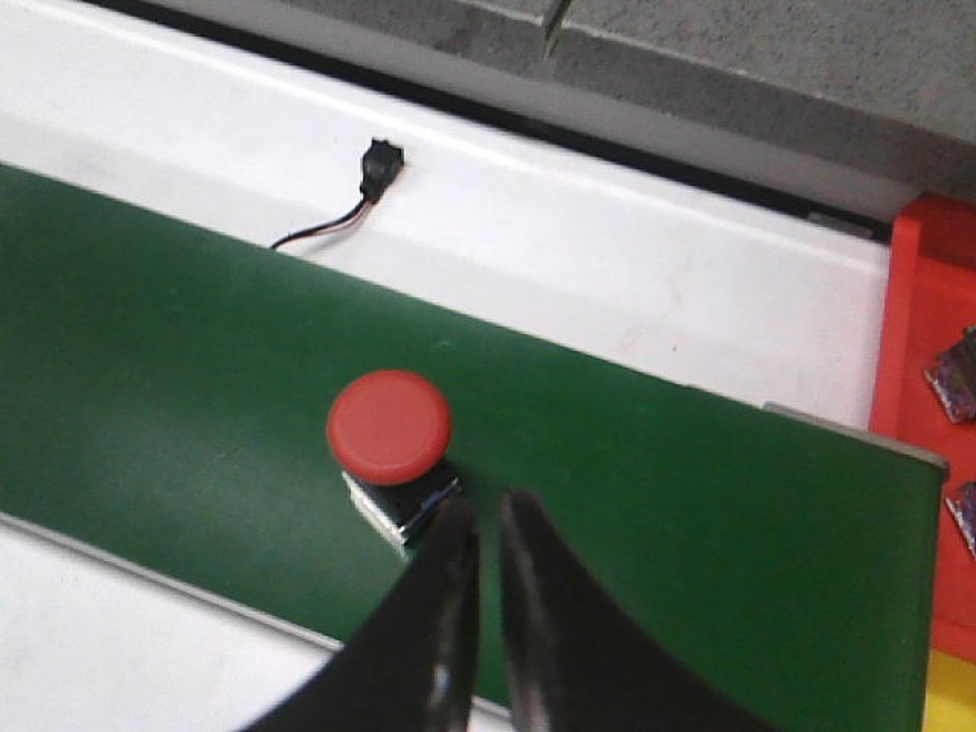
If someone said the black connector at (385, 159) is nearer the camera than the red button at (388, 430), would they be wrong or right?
wrong
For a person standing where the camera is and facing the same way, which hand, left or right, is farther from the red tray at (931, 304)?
left
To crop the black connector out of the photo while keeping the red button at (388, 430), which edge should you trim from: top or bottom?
top
